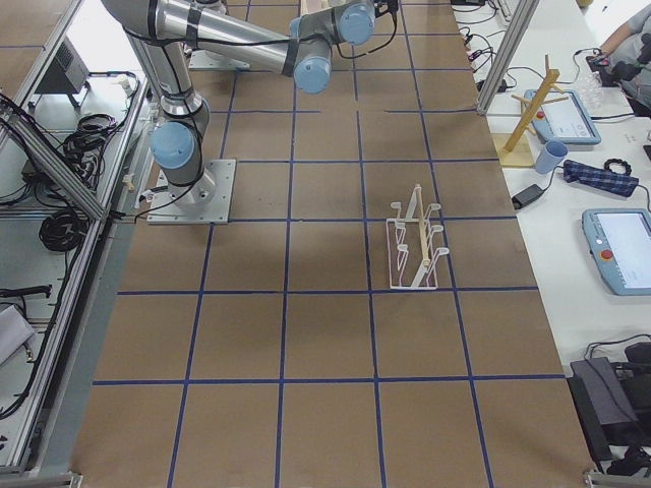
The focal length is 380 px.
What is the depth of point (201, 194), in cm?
117.7
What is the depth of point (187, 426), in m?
0.894
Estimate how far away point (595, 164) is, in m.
1.369
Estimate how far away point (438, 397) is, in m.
0.924
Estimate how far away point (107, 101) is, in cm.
241.4
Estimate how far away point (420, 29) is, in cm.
167.5
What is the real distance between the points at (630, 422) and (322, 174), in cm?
104.7
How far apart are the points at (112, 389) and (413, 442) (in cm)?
74.5
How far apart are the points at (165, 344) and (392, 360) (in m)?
0.596
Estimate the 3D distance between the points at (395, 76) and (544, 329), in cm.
107.4
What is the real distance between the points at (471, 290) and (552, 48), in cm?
137.3
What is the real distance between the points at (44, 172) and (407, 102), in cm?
154.2
